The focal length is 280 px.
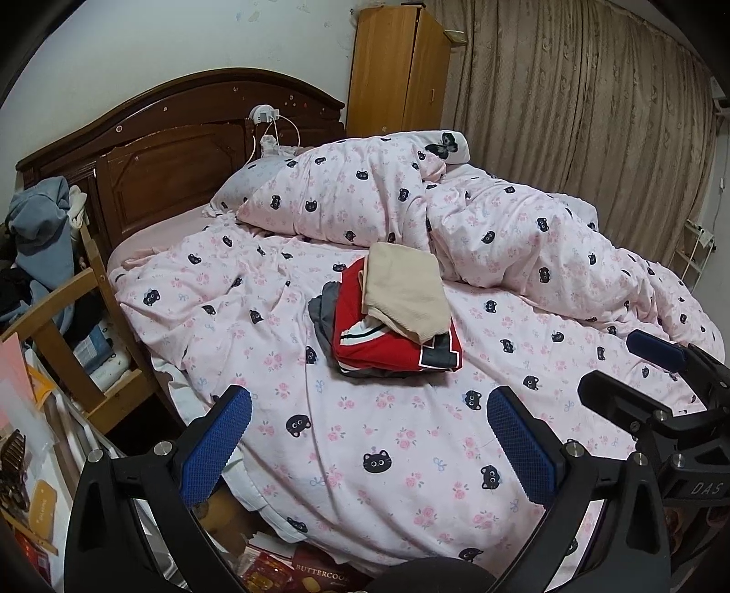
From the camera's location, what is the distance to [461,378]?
0.404 meters

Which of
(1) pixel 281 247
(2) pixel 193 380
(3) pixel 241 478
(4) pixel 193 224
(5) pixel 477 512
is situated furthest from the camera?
(4) pixel 193 224

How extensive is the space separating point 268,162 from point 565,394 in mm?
1020

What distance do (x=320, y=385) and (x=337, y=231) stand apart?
42.5 cm

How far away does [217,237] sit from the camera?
58.0cm

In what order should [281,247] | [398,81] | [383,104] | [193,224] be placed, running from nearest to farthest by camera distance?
[281,247], [193,224], [398,81], [383,104]

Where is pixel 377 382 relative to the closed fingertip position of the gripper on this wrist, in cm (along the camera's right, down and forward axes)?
(1.6, 6.8, 25.1)

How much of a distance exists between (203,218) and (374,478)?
95.5 cm

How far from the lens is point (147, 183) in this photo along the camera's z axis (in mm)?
703

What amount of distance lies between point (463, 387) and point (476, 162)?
2082mm

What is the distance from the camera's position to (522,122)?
1.489 meters

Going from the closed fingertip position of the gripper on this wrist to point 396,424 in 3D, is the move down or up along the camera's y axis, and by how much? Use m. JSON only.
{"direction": "down", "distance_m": 0.110}

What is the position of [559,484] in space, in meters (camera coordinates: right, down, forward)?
(0.056, 0.051, 0.054)

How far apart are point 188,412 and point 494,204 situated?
713mm

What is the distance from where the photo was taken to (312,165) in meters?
0.649

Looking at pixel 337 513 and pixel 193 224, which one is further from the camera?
pixel 193 224

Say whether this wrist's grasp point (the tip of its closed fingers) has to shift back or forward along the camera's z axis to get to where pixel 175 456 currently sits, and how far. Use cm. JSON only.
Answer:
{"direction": "back", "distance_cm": 6.9}

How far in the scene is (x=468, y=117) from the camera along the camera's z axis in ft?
5.433

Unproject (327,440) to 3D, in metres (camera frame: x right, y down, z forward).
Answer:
(-0.045, 0.156, 0.302)

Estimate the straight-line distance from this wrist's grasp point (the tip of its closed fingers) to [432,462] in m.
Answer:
0.229

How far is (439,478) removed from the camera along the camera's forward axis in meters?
0.270

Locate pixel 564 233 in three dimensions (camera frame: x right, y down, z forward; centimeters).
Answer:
(43.0, -16.1, 47.9)

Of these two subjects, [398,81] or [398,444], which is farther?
[398,81]

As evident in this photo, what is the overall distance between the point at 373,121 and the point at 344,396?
1.721 metres

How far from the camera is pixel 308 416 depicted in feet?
1.056

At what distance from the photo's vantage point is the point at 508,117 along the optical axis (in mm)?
1533

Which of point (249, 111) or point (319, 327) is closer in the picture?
point (319, 327)
